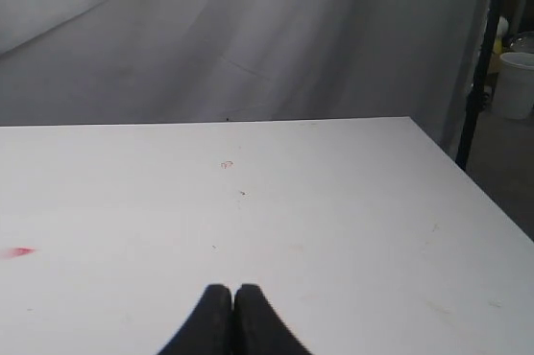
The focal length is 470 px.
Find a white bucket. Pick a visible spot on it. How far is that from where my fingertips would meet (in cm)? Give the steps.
Where the fingertips would meet: pixel (231, 343), depth ≈ 12.0 cm
White bucket: pixel (517, 84), depth ≈ 249.6 cm
Ahead = object depth − fingertip depth = 249.6 − 12.0 = 237.6 cm
Right of the fingertips ≈ 152.2 cm
Down from the fingertips ≈ -69.3 cm
Straight-line distance = √(ahead² + right² + down²) = √(237.6² + 152.2² + (-69.3)²) = 290.6 cm
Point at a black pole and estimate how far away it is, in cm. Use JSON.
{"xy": [479, 87], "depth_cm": 91.0}
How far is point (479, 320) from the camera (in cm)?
36.0
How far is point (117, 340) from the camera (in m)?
0.342
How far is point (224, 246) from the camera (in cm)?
43.6
